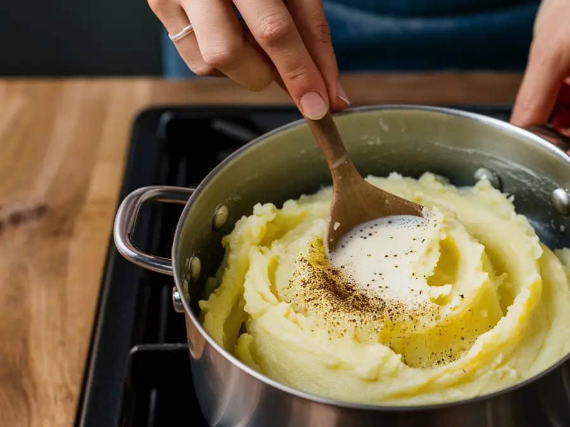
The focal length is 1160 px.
Input: Where along the depth axis is the wooden spoon, counting from the camera?
Output: 67.3 centimeters.
